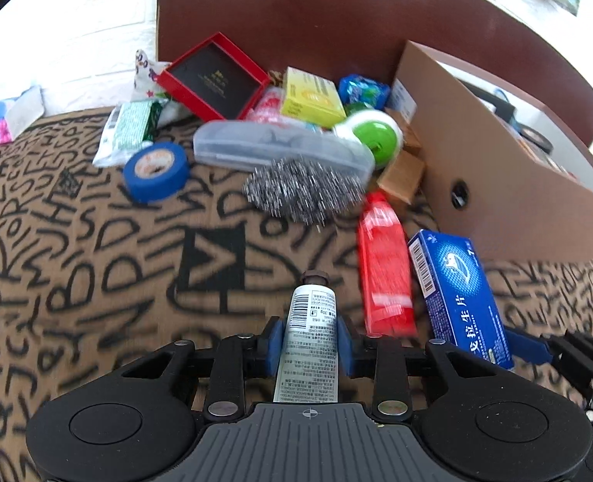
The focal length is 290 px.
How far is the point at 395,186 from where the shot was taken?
0.236 meters

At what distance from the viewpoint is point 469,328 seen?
15.1 centimetres

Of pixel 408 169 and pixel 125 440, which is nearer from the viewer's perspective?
pixel 125 440

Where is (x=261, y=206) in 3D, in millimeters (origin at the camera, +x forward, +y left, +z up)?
(211, 26, 25)

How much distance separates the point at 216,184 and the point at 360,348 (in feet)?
0.606

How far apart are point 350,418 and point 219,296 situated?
133 millimetres

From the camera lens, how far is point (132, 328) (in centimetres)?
14.9

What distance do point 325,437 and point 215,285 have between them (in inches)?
5.56

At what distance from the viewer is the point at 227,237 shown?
20.3 cm

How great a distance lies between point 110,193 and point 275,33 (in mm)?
278

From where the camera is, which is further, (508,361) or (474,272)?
(474,272)

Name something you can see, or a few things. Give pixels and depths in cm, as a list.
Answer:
- blue box (462, 297): 16.4 cm
- red lid (215, 78): 28.8 cm
- steel scourer (304, 190): 19.4 cm
- white tube (309, 333): 13.0 cm
- yellow box (311, 97): 28.3 cm
- blue tape roll (156, 171): 21.3 cm

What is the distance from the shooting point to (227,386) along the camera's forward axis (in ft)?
0.226

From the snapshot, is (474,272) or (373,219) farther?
(373,219)

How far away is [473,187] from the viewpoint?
0.653 feet

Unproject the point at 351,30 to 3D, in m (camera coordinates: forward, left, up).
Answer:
(0.299, -0.068, 0.278)

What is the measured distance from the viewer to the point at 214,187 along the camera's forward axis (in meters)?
0.231

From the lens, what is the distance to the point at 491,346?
14.5 centimetres
